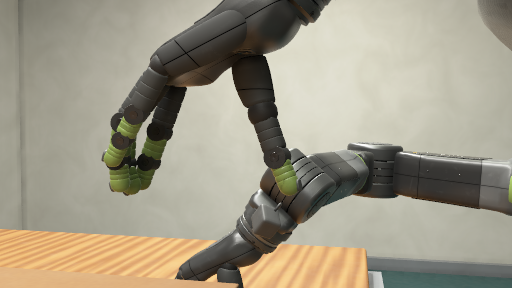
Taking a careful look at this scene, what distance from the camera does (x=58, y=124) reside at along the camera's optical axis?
4.883 meters

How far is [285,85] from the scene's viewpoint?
440.7 cm

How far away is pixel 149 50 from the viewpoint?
4656 mm

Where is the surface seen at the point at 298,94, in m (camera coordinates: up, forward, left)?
(0.446, 4.387, -0.383)

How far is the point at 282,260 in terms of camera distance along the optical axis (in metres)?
1.506

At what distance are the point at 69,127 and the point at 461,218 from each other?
12.367 ft

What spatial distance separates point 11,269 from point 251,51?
39.6 centimetres

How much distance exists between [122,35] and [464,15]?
10.178 ft

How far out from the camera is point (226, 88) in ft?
14.825

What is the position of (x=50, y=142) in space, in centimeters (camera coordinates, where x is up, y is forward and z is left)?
(1.5, 490.9, 207.3)

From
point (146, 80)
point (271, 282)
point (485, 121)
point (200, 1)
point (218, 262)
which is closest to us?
point (146, 80)

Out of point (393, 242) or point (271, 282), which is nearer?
point (271, 282)

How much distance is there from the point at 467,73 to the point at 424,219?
4.240 feet

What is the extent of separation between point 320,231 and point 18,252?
3150 mm

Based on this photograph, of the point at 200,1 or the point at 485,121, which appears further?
the point at 200,1

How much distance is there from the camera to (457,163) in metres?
0.728

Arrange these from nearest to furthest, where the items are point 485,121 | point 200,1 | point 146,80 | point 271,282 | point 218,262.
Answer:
point 146,80 < point 218,262 < point 271,282 < point 485,121 < point 200,1

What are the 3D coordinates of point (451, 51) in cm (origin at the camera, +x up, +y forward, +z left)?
(78.1, 411.2, -165.2)

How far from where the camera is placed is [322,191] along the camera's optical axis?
55.5 cm

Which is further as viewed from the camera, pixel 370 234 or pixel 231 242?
pixel 370 234

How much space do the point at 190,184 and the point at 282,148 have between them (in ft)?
14.244

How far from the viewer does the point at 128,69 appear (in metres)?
4.707

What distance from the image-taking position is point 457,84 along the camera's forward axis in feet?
13.495
